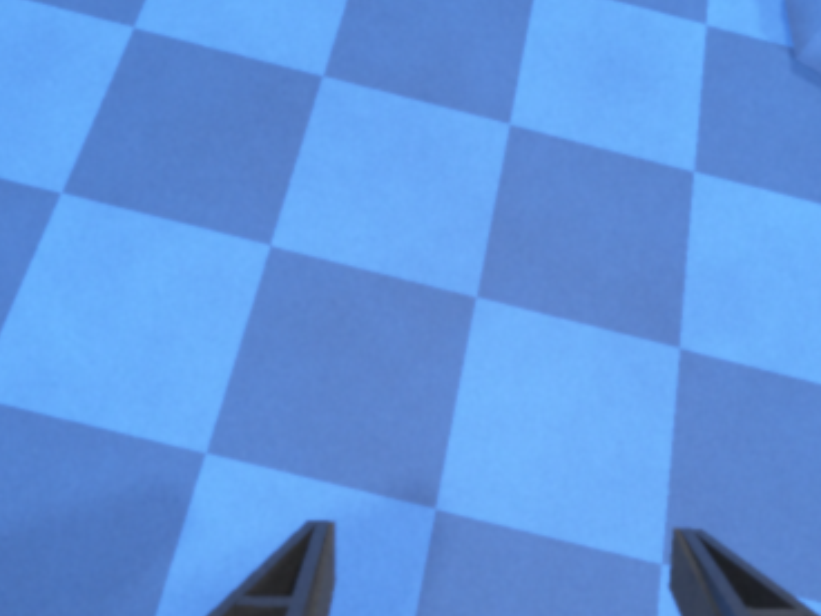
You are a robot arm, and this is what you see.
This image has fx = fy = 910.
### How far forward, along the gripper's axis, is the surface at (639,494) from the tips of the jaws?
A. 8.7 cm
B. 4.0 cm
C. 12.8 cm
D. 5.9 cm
D. 5.9 cm

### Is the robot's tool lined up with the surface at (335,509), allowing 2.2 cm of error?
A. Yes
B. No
B. No

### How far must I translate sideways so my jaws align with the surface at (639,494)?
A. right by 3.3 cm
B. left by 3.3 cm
A. right by 3.3 cm

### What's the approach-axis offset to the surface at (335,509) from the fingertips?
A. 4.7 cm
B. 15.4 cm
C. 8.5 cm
A. 4.7 cm

